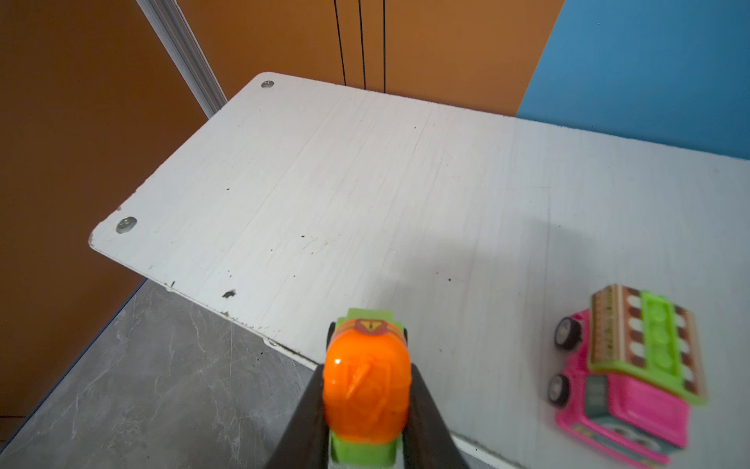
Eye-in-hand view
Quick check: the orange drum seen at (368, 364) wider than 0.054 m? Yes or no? no
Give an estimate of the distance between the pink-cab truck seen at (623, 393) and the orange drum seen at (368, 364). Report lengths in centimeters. 8.3 cm
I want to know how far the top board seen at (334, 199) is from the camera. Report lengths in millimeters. 170 mm
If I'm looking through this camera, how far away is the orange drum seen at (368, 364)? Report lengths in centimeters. 6.4 cm
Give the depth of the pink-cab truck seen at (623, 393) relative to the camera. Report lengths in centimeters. 8.2 cm
